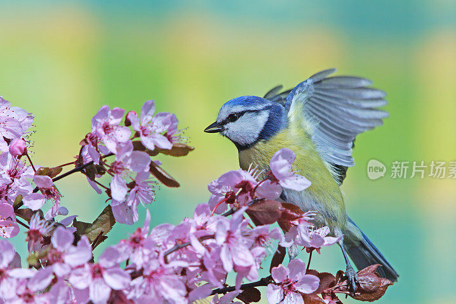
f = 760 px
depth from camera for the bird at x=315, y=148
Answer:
33.2 centimeters
